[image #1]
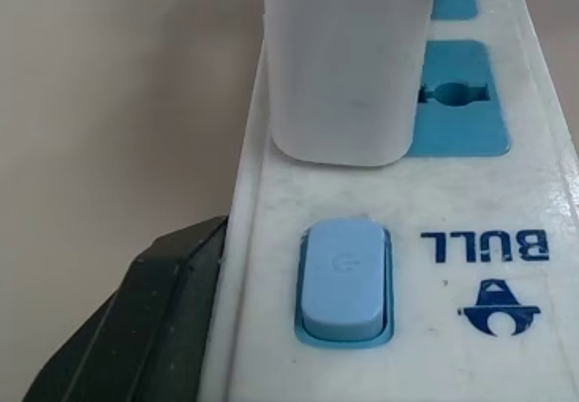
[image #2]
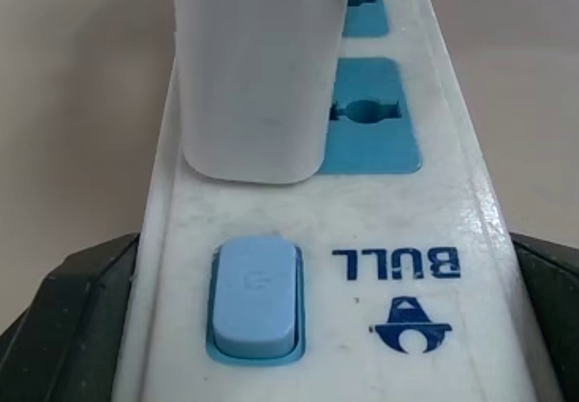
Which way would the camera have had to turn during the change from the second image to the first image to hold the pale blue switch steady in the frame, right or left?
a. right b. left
a
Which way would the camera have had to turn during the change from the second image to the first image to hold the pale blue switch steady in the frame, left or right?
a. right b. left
a
